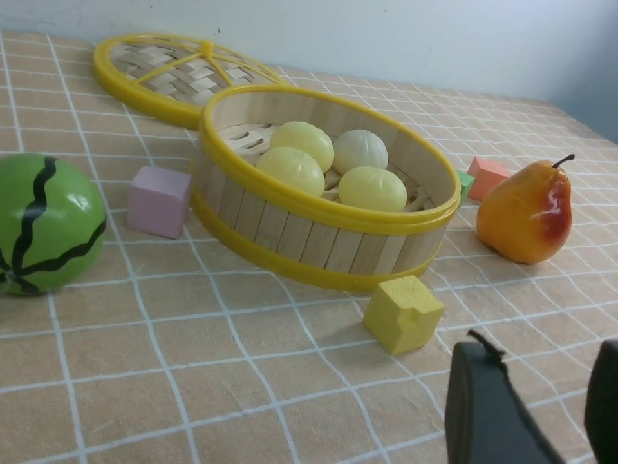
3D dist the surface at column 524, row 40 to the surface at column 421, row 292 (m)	0.791
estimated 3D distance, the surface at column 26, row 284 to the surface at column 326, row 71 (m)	0.644
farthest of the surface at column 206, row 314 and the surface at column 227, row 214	surface at column 227, row 214
